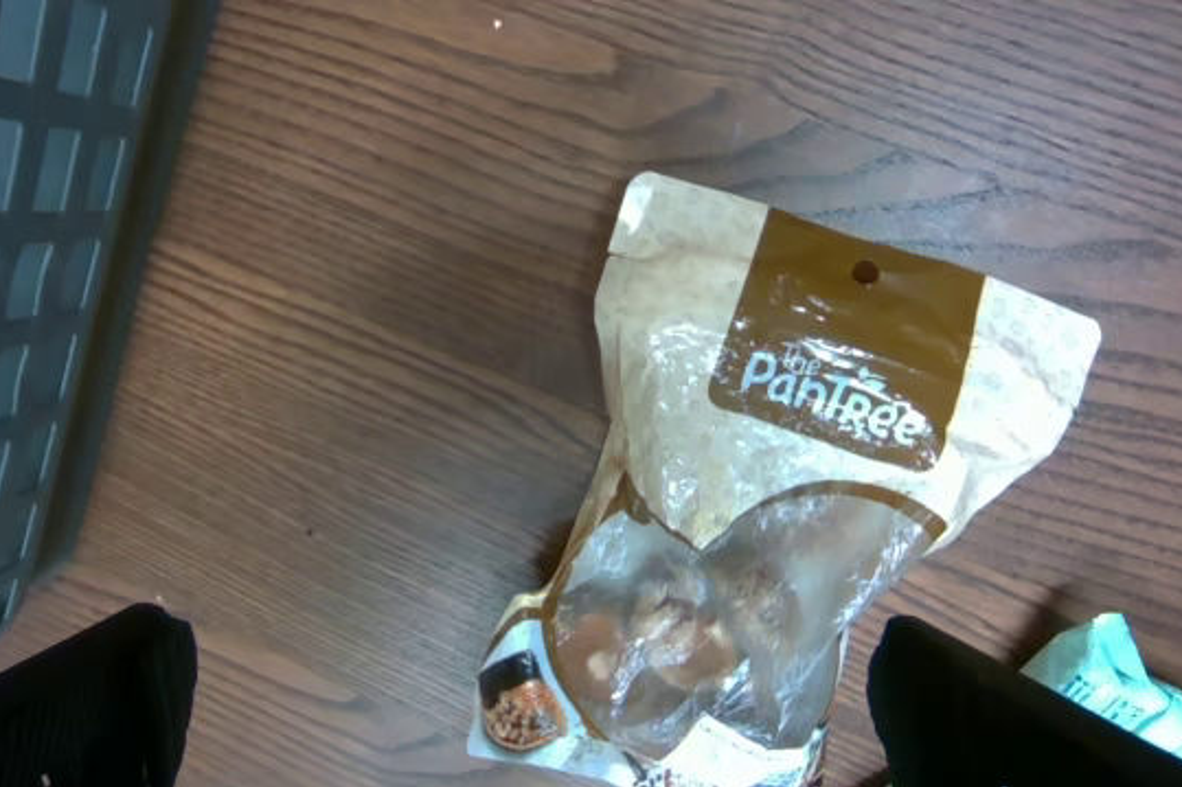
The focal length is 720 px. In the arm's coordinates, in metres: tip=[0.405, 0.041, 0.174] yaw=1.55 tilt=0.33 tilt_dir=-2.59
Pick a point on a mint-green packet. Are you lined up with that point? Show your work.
Mint-green packet: pixel (1088, 667)
Where the gripper would land: (607, 417)
Gap right in the image ≈ 0.156 m
Gap up in the image ≈ -0.074 m
Image right, in the arm's axes = (cos(yaw), sin(yaw)) = (cos(1.55), sin(1.55)) = (0.021, 1.000)
Image up, in the arm's axes = (-sin(yaw), cos(yaw)) = (-1.000, 0.021)
Move = gap right * image right + gap up * image up = 0.156 * (0.021, 1.000) + (-0.074) * (-1.000, 0.021) = (0.077, 0.154) m
New position = tip + move = (0.405, 0.041) + (0.077, 0.154) = (0.482, 0.195) m
Distance to move = sqrt(0.077^2 + 0.154^2) = 0.172 m
Lined up (within 0.02 m)? 0.172 >= 0.02, so no
